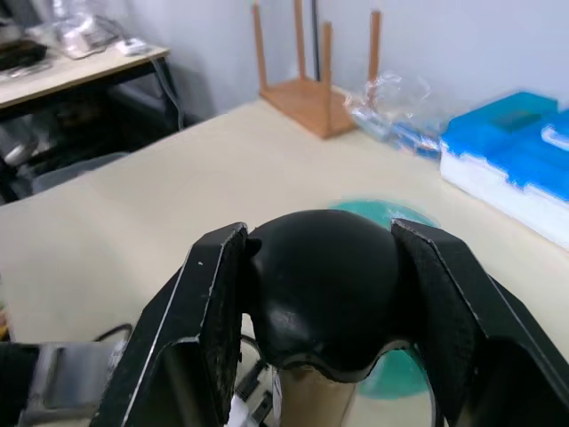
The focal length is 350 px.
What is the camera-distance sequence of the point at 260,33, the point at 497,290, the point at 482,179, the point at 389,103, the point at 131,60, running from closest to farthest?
the point at 497,290, the point at 482,179, the point at 389,103, the point at 260,33, the point at 131,60

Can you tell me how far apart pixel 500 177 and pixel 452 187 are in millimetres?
80

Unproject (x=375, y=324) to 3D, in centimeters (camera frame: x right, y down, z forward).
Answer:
(1.9, 2.4, 7.1)

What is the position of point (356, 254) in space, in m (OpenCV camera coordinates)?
(0.016, 0.010, 0.078)

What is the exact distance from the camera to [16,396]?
0.254m

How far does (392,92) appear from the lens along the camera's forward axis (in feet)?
2.176

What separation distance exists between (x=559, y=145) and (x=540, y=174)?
6.1cm

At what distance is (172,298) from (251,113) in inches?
31.67

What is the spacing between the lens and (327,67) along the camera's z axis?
0.627 meters

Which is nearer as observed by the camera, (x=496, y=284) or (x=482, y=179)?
(x=496, y=284)

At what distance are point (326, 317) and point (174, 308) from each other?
3.0cm

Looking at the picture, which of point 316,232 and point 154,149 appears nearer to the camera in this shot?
point 316,232

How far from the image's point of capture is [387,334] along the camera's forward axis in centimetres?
7.2

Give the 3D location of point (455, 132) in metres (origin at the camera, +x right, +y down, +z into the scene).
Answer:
(0.252, -0.115, 0.508)

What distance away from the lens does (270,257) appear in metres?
0.081

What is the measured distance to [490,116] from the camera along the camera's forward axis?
512 mm

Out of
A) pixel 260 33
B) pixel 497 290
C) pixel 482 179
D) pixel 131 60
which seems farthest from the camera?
pixel 131 60

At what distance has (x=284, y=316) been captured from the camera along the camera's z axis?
0.072 metres

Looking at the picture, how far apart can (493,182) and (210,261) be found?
504mm

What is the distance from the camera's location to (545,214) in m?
0.425

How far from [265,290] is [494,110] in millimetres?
576

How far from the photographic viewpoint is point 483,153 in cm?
47.8

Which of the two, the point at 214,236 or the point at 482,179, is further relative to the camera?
the point at 482,179
